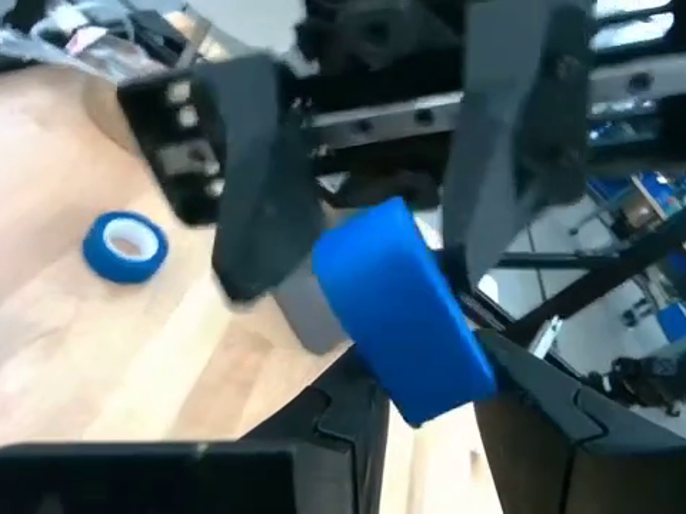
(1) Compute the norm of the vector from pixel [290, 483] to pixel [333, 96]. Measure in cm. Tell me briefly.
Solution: 13.9 cm or so.
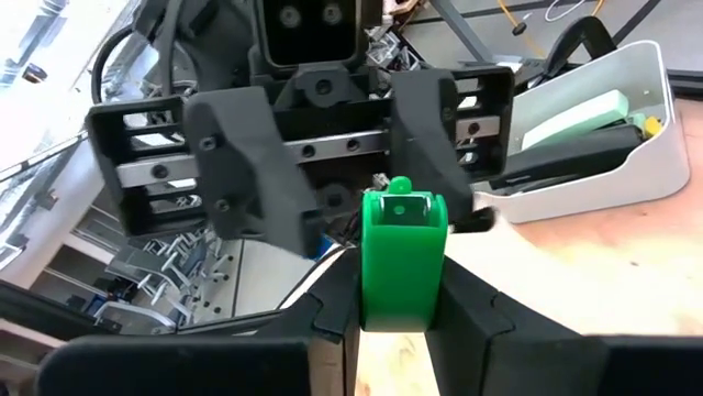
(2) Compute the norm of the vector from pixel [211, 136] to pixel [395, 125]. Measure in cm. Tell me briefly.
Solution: 7.0 cm or so.
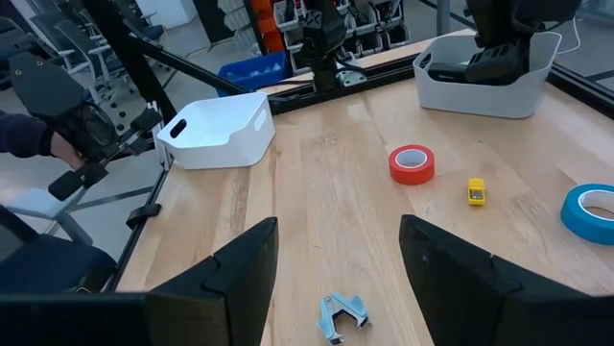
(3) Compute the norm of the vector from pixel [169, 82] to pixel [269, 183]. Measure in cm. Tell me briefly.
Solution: 396.6 cm or so.
